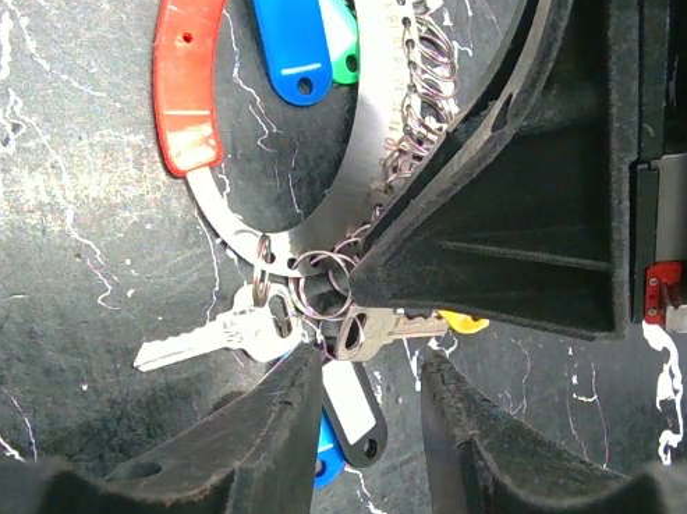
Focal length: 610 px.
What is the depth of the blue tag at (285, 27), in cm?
20.3
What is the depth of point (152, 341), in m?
0.181
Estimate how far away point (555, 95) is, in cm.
12.3
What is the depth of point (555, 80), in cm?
12.1
